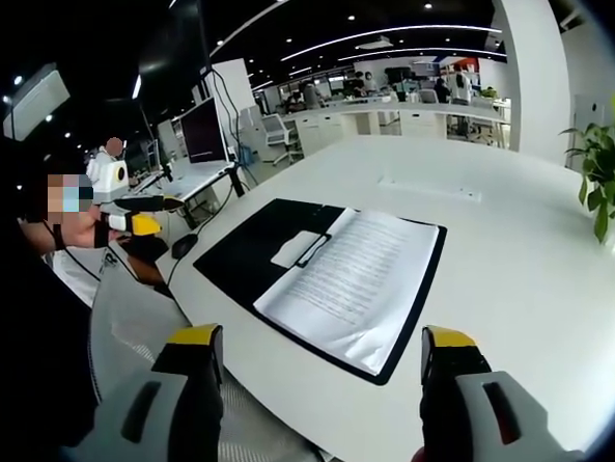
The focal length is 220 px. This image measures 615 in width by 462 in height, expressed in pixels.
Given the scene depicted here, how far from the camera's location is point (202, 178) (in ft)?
2.106

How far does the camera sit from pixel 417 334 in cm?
22.8

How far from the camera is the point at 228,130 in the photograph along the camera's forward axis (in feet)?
12.625

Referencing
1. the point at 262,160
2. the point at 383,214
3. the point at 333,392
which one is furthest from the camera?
the point at 262,160

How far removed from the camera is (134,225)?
24.8cm

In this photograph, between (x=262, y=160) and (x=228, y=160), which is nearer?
(x=228, y=160)

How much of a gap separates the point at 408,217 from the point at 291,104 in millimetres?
4952

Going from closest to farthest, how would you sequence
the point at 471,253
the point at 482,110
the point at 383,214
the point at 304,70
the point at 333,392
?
the point at 333,392, the point at 471,253, the point at 383,214, the point at 482,110, the point at 304,70

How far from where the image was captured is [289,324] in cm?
28.3

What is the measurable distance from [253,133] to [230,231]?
3580 mm

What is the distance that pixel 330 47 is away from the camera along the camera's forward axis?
4.108m

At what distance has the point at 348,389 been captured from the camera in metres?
0.197

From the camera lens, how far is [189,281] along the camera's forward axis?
43.3 centimetres

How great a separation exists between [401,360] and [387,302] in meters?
0.085

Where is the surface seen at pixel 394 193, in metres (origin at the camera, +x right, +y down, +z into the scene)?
(0.222, -0.097, 0.524)

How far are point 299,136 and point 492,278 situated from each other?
3.199 meters

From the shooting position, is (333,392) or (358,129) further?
(358,129)

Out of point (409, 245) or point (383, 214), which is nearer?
point (409, 245)

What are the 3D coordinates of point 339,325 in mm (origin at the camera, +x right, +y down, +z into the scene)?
(41, 121, 261)

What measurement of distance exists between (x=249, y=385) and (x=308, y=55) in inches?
244.09

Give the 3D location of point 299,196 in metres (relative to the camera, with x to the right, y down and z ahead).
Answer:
(-0.025, -0.101, 0.640)

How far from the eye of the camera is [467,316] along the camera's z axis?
0.220 metres

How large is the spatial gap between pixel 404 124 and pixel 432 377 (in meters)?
2.572
